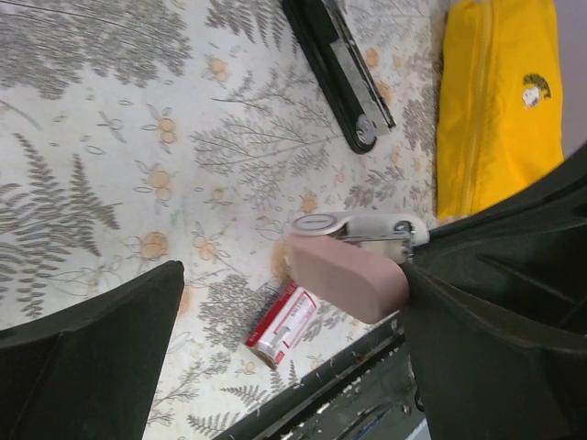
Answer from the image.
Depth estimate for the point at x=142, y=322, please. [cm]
approximately 11.1 centimeters
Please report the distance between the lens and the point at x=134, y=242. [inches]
approximately 9.0 inches
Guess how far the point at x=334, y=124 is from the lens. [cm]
approximately 33.7 centimeters
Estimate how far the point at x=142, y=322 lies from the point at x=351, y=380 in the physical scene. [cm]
approximately 30.8 centimeters
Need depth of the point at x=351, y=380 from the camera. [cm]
approximately 36.8 centimeters
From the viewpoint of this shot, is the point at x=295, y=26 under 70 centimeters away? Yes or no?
yes
